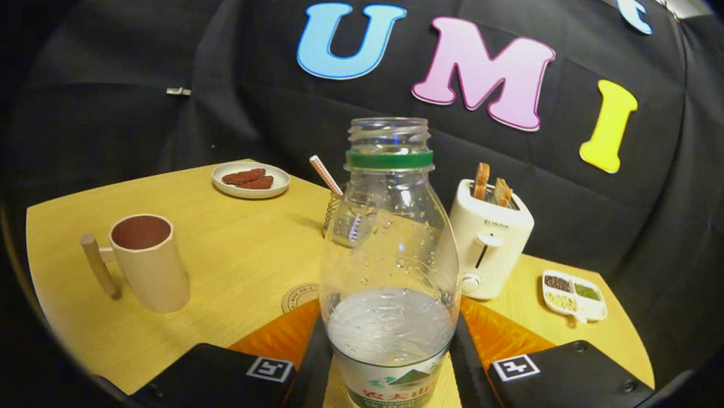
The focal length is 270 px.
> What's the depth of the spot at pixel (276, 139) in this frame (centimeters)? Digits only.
84.1
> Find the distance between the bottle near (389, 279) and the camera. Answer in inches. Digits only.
3.7
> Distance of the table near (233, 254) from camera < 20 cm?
no
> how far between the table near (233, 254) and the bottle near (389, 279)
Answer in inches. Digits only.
14.4
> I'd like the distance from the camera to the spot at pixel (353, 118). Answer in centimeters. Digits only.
71.0
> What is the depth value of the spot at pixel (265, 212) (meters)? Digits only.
0.549
